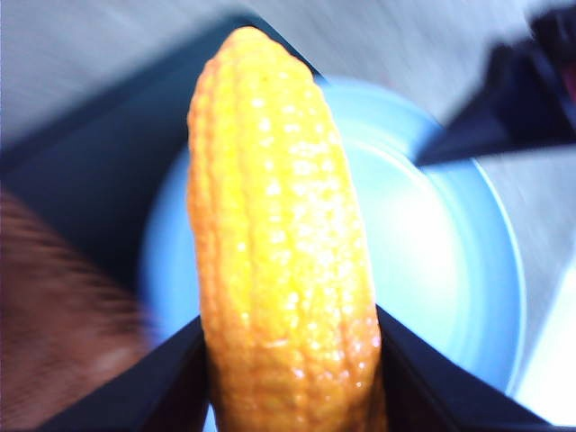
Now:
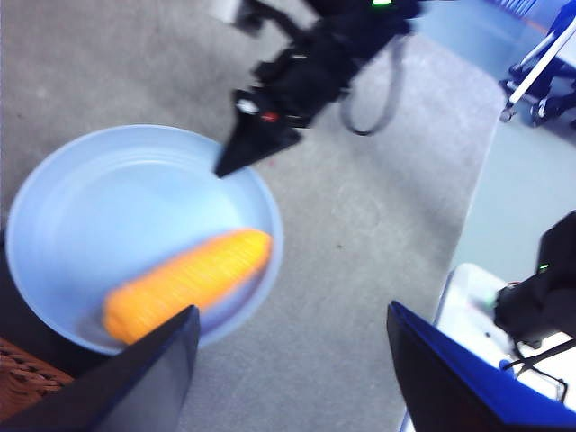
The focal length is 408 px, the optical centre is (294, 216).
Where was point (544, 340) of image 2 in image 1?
out of view
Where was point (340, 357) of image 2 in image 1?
hidden
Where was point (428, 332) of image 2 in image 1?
on the gripper
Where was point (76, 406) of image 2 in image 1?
on the gripper
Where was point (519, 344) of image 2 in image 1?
out of view
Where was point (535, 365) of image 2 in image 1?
out of view
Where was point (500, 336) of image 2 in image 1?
out of view
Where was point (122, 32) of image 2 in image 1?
out of view
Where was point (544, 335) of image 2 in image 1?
out of view
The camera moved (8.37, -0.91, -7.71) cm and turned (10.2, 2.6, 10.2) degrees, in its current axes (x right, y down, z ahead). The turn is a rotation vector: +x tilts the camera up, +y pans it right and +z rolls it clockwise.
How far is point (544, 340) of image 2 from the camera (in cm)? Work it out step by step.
In image 1: out of view, so can't triangulate
Depth by eye ~ 45.8 cm
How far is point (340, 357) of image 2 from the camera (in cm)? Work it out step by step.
In image 1: hidden, so can't triangulate
Depth by eye ~ 40.5 cm
